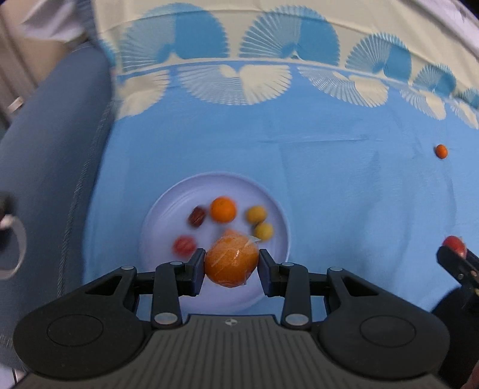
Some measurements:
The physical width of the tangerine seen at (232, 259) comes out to 30 mm.
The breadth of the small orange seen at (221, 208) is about 36 mm.
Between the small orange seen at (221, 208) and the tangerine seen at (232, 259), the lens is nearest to the tangerine.
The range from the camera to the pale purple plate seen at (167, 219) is 314 mm.
